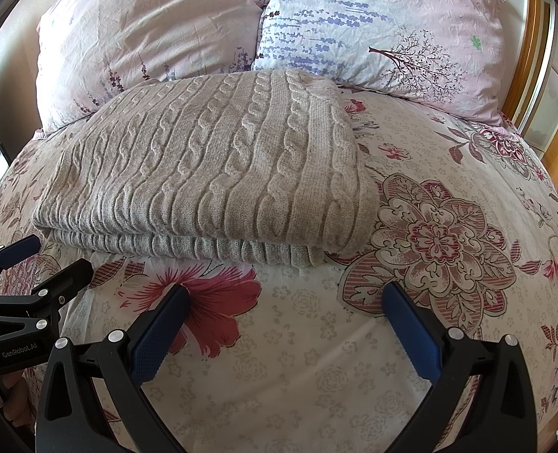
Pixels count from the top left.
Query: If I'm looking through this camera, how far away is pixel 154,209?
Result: 10.0 cm
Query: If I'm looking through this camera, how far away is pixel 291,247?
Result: 11.2 cm
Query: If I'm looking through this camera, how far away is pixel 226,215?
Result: 9.8 cm
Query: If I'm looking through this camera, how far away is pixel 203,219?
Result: 9.9 cm
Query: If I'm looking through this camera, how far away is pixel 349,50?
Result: 21.2 cm
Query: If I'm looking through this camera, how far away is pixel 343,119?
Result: 12.1 cm
